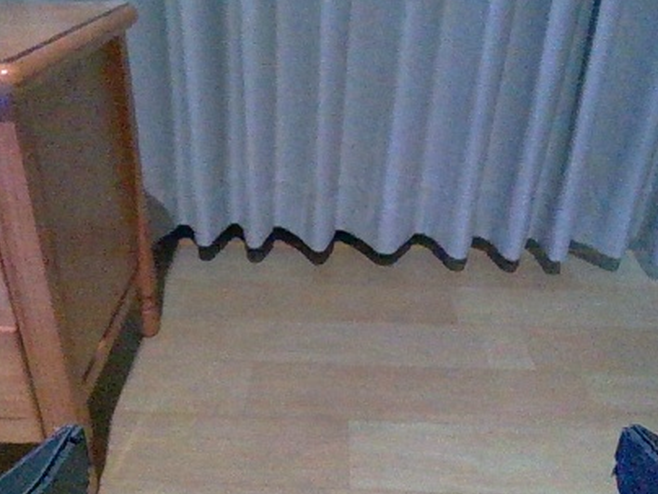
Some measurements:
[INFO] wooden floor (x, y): (425, 396)
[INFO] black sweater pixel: Not in view.
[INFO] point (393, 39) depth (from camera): 107.9 centimeters.
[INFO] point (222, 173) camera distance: 117.1 centimeters.
